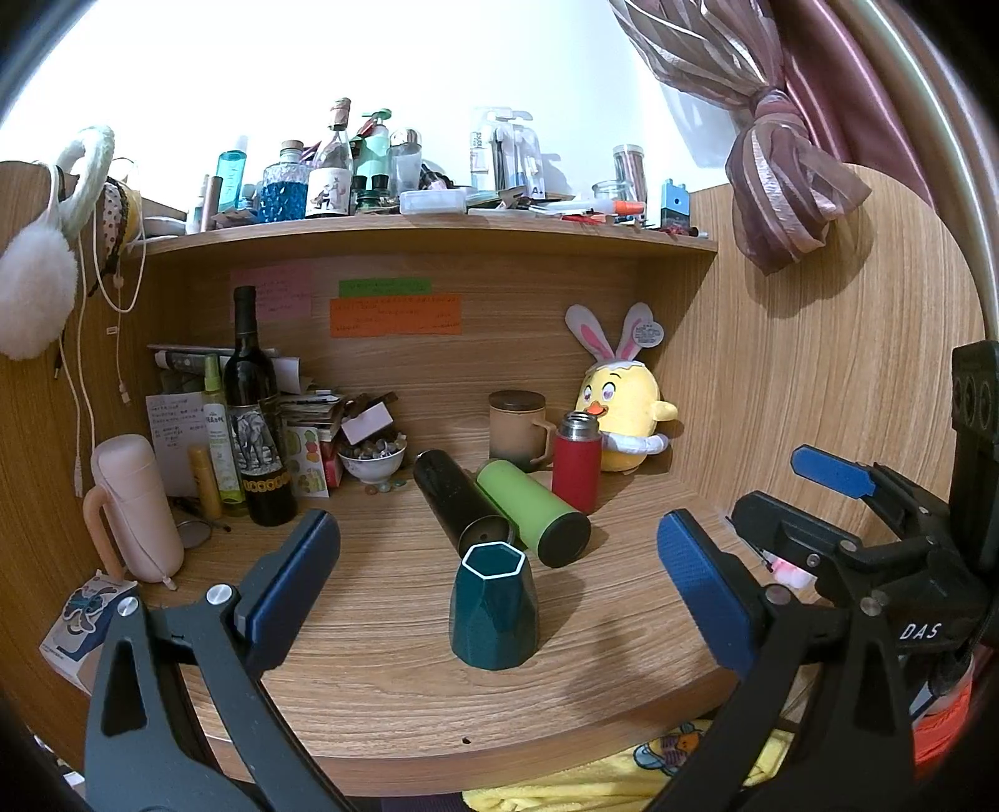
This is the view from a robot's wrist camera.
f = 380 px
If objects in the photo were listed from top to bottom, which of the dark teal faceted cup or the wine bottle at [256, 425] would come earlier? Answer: the wine bottle
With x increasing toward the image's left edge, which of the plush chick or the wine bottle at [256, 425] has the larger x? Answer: the wine bottle
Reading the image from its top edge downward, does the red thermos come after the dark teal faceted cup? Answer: no
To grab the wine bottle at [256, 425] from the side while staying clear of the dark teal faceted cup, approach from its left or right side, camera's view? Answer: left
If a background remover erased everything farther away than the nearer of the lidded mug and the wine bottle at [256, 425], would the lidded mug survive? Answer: no
